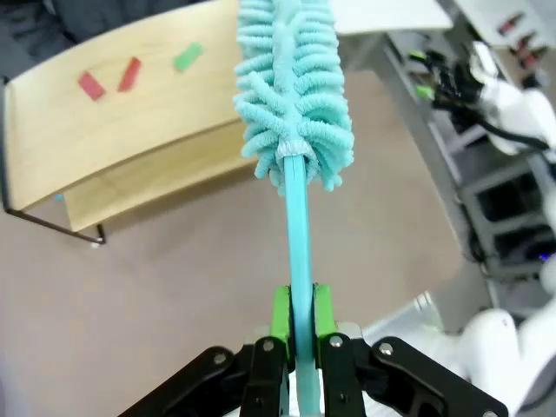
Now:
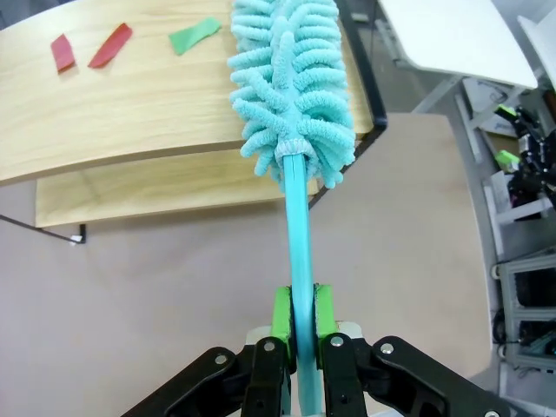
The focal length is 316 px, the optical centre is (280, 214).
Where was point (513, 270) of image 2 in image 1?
[474, 191]
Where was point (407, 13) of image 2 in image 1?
out of view
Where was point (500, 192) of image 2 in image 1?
[444, 125]
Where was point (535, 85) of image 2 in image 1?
[451, 25]
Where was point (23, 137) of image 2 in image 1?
[83, 148]
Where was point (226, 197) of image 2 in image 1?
[222, 167]
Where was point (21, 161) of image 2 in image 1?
[88, 164]
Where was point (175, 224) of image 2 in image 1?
[178, 205]
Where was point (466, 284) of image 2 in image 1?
[422, 199]
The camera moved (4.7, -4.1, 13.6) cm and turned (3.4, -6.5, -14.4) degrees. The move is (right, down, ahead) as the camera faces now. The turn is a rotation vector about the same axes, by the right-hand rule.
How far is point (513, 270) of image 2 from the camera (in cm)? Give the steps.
In image 1: (474, 191)
Lens distortion: too large to triangulate
Depth by eye ≈ 148.9 cm
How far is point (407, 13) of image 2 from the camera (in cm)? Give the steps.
In image 1: out of view, so can't triangulate
Depth by eye ≈ 73.7 cm
